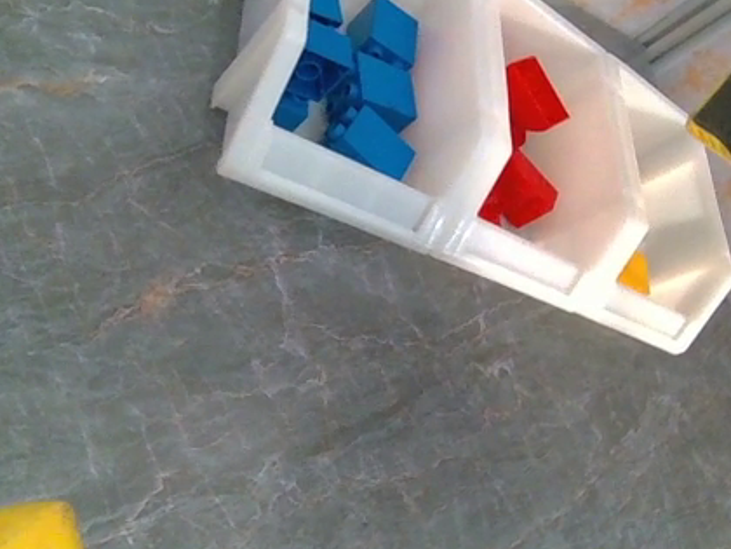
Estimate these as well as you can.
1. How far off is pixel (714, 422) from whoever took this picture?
Looks like 53.4 centimeters.
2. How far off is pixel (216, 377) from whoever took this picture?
Looks like 29.2 centimeters.
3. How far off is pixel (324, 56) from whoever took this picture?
Looks like 32.1 centimeters.
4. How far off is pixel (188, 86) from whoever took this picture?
Looks like 34.0 centimeters.
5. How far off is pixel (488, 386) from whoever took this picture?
Looks like 39.1 centimeters.
